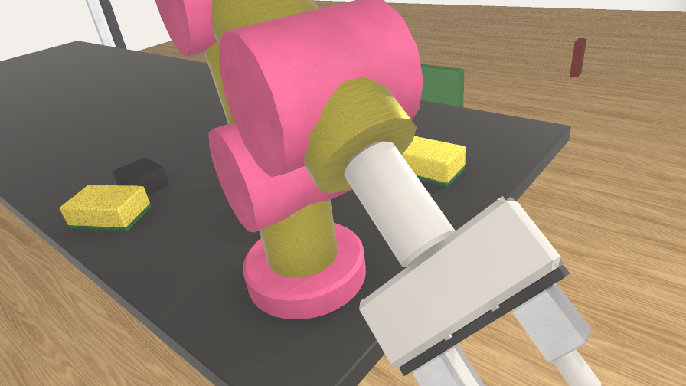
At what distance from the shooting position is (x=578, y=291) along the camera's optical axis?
1.402m

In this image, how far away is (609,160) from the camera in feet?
6.604

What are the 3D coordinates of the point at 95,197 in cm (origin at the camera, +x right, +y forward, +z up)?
(-36.1, 67.9, -0.7)

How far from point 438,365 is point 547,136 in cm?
60.0

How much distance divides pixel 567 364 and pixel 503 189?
0.432m

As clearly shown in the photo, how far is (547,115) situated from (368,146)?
2.437 metres

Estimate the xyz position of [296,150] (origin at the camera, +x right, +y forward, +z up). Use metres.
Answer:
(-0.030, 0.301, 0.027)

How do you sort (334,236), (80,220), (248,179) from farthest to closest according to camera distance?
(80,220) > (334,236) > (248,179)

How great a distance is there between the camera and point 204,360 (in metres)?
0.454

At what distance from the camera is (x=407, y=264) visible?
0.947 ft

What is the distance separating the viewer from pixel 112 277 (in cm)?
57.9

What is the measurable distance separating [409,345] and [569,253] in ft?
4.758

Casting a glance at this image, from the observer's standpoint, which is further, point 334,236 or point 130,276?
point 130,276

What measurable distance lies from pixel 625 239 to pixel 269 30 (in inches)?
64.78

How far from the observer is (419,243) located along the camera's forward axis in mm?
277

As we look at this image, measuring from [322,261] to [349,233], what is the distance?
0.066 meters

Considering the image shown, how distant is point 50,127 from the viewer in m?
1.073

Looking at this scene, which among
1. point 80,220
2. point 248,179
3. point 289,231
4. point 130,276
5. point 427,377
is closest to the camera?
point 427,377

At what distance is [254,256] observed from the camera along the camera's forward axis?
52.7 centimetres

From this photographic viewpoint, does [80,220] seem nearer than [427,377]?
No

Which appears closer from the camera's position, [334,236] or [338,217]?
[334,236]

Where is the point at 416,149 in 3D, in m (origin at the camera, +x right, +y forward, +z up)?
(0.110, 0.693, 0.064)

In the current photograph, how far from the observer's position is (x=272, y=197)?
0.406 m
